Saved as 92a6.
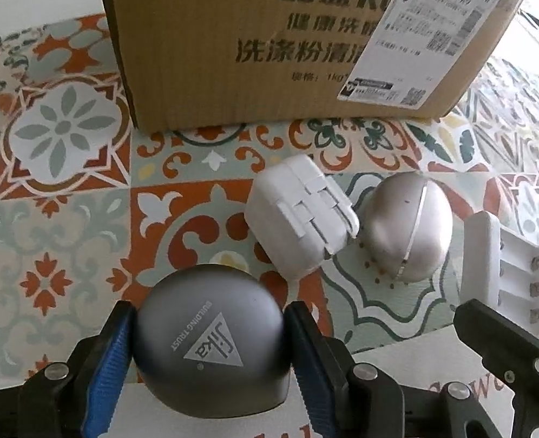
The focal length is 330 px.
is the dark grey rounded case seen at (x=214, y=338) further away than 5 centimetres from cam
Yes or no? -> Yes
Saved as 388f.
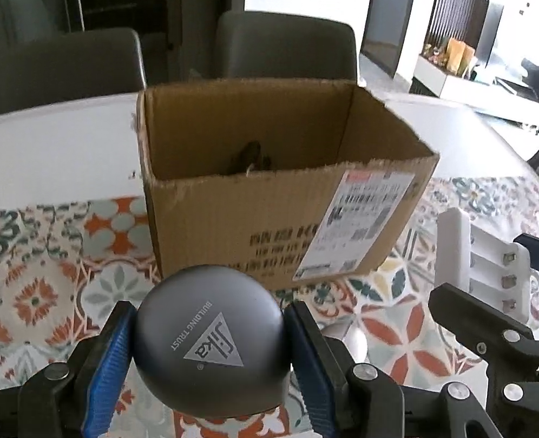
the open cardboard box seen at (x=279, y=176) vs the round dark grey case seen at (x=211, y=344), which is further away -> The open cardboard box
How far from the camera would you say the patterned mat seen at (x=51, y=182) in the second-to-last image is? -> Roughly 15.9 centimetres
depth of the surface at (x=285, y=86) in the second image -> Roughly 32.4 centimetres
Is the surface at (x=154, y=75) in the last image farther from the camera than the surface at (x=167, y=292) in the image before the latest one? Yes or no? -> Yes
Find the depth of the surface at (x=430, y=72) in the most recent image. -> Roughly 232.2 centimetres
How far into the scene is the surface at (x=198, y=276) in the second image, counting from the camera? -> Roughly 10.9 centimetres
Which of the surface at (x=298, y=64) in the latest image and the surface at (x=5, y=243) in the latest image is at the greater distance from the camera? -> The surface at (x=298, y=64) in the latest image
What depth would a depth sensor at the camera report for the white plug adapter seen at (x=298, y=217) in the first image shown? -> Roughly 12.8 centimetres
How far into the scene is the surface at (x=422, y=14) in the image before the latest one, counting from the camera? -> Roughly 13.6 centimetres
